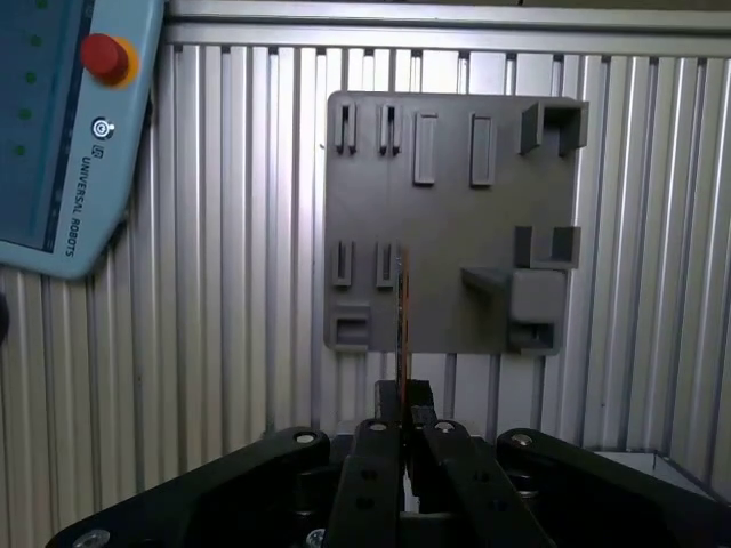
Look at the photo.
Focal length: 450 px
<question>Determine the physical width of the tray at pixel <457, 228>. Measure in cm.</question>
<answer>About 20 centimeters</answer>
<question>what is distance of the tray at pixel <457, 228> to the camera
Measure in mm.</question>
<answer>About 379 millimeters</answer>
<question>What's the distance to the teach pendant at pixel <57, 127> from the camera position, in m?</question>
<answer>About 0.35 meters</answer>
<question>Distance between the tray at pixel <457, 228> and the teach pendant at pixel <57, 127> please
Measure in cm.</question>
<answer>About 33 centimeters</answer>
